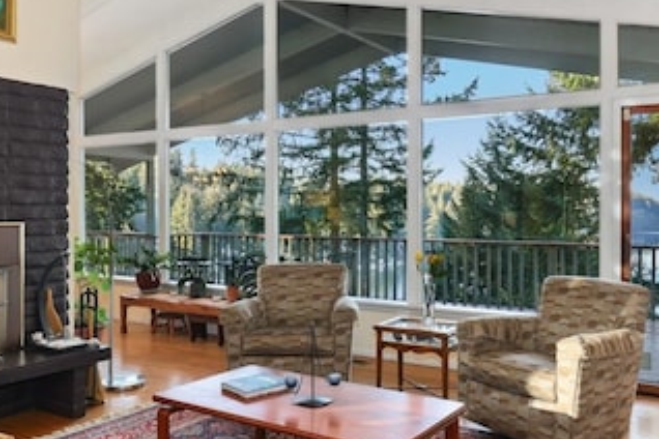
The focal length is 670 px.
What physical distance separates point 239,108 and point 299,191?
1.09 meters

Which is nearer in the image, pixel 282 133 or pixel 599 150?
pixel 599 150

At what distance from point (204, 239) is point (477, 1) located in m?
3.71

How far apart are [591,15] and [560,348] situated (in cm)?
259

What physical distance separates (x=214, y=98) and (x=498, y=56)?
9.87ft

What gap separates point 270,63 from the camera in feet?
20.5

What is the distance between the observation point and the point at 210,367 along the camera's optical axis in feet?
17.7

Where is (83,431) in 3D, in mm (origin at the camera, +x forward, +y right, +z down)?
(3888, -1390, 1201)

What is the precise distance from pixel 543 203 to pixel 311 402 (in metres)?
2.77

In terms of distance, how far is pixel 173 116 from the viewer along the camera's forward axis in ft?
23.3

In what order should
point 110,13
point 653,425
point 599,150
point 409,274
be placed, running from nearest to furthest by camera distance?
point 653,425 → point 599,150 → point 409,274 → point 110,13

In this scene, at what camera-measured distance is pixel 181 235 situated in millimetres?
7225

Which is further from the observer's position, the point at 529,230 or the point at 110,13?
the point at 110,13

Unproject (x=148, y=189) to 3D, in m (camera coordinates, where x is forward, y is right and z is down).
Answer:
(7.39, -1.98, -0.34)

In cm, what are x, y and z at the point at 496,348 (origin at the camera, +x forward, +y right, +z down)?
(390, 98, 75)

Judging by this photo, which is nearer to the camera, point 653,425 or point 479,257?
point 653,425

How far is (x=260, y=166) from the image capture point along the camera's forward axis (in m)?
6.53

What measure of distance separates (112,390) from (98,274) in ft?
2.69

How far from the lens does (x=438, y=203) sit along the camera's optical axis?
550cm

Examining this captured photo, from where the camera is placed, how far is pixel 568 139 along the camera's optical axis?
485 cm

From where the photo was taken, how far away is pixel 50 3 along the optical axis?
14.7 ft

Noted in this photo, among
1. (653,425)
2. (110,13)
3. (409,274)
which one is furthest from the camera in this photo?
(110,13)

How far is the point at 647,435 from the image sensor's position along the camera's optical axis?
3753 millimetres
